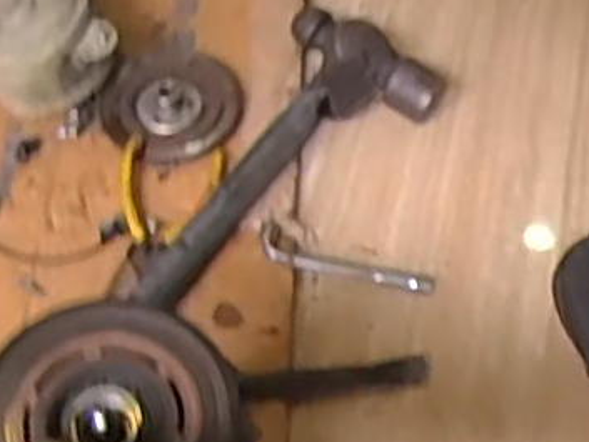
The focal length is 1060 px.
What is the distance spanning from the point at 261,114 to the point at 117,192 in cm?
12.8

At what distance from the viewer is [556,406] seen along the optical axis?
26.42 inches

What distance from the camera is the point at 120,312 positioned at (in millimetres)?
469

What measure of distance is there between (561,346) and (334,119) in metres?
0.23

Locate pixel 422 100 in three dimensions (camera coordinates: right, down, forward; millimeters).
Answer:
(92, -86, 777)

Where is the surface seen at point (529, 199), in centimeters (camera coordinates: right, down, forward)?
(16.9, -1.5, 77.0)

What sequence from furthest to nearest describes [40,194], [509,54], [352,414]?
[509,54], [40,194], [352,414]

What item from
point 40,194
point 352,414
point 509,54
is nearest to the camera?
point 352,414

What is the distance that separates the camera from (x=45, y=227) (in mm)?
718

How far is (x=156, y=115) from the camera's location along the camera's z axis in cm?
76.2

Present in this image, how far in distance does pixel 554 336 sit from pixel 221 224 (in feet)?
0.76

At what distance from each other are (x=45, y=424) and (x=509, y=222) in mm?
412

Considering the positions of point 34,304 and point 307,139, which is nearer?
point 34,304

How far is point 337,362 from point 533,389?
0.411ft

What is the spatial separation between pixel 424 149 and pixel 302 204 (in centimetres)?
10.4

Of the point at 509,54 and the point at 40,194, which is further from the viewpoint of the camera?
the point at 509,54

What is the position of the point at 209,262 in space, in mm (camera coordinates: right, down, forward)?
(-55, 27, 689)

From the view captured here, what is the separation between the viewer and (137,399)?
0.45 m

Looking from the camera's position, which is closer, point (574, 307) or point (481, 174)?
point (574, 307)

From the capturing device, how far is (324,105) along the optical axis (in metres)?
0.77

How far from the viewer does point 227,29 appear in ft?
2.72

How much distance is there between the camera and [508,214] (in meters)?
0.76

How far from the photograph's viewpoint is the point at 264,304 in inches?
27.12
